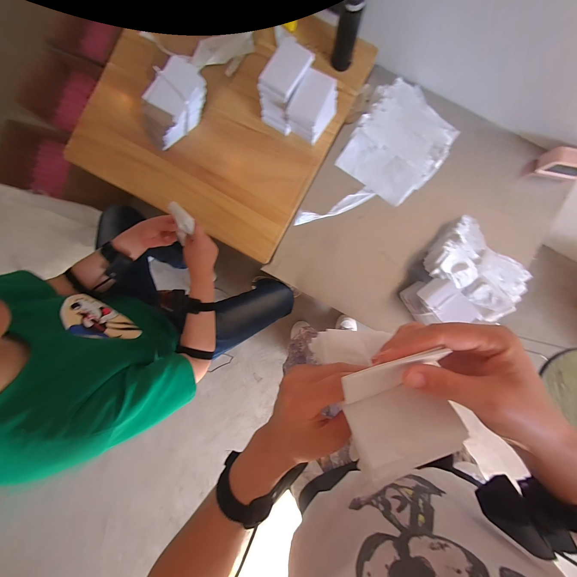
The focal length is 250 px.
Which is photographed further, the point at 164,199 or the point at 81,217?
the point at 81,217

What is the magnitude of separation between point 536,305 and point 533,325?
126mm

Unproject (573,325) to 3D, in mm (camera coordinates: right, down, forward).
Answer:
(1613, 208, 1430)

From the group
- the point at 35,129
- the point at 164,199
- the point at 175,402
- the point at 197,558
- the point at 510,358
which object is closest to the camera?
the point at 510,358

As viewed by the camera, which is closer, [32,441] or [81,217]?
[32,441]

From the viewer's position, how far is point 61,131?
1.18 meters

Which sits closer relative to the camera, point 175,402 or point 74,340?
point 74,340

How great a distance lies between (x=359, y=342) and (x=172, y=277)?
134.9cm

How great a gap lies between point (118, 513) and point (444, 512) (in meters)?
2.06

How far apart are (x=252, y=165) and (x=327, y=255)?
40.7cm

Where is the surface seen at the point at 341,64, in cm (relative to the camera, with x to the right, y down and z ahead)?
(17.5, -73.2, 82.7)

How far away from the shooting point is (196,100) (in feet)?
2.53

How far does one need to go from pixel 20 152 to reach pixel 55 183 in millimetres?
150

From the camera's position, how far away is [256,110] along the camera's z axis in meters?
0.83

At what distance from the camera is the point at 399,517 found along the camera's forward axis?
0.648 feet

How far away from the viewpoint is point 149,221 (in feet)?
2.06

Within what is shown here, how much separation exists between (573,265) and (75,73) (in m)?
2.81

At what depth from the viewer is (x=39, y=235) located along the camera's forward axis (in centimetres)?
85.3

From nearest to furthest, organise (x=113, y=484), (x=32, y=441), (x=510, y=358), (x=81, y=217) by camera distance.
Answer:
1. (x=510, y=358)
2. (x=32, y=441)
3. (x=81, y=217)
4. (x=113, y=484)

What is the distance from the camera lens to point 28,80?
1.08 meters

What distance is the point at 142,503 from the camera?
4.931 feet

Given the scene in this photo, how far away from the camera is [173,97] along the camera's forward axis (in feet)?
2.41

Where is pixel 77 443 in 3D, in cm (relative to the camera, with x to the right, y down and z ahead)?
(-30.6, 22.4, 36.6)
